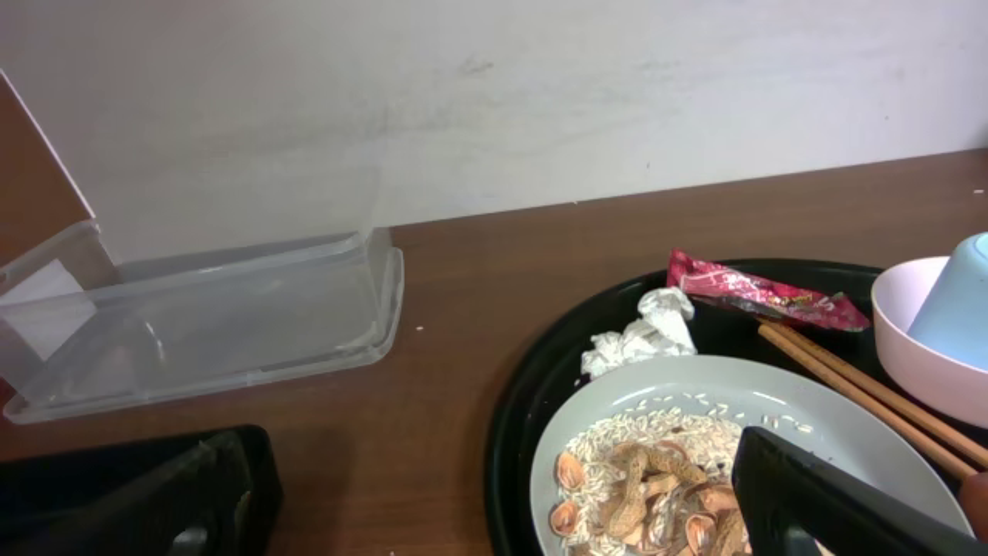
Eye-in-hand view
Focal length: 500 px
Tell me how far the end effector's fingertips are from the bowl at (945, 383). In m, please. 0.291 meters
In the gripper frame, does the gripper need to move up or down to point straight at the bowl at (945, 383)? Down
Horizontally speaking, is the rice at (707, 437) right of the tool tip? Yes
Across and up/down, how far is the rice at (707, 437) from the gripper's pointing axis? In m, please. Right: 0.116 meters / down: 0.126 meters
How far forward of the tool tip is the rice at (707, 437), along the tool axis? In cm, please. 13.7 centimeters
